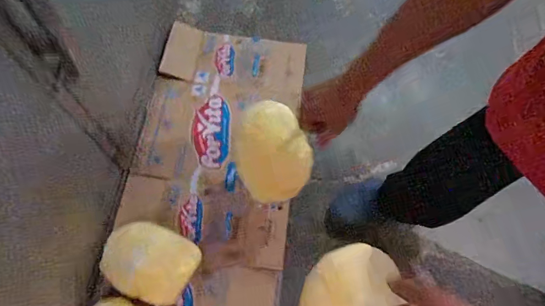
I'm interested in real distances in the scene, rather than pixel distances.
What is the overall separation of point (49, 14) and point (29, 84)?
0.569 feet

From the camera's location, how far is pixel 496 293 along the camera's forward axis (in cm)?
91.2

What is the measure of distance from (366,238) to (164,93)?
720 millimetres

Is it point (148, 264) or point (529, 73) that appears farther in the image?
point (148, 264)

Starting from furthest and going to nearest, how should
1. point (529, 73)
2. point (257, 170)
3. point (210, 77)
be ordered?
point (210, 77)
point (257, 170)
point (529, 73)

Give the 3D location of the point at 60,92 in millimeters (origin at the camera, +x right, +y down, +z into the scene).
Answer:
(-541, -154, 934)

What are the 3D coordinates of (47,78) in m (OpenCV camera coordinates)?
(-0.560, -0.184, 0.908)

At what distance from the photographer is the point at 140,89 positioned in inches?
41.96

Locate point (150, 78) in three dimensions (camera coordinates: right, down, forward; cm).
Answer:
(-36.6, -22.3, 109.1)

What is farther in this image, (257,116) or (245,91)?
(245,91)

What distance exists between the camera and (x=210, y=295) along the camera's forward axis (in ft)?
3.037

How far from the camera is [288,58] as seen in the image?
1.230 meters

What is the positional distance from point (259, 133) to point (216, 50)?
1.495 feet

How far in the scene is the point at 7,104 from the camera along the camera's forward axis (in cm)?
86.7

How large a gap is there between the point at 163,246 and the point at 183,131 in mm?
328

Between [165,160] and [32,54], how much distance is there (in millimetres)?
404

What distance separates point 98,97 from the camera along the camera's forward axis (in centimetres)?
100.3

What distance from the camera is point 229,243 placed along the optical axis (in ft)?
3.163

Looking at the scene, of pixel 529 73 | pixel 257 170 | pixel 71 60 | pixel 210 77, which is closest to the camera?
pixel 529 73

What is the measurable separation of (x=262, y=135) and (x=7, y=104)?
610 mm

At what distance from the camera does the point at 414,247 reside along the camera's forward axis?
3.264ft

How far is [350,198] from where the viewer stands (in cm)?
104.5

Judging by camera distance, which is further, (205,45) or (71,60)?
(205,45)
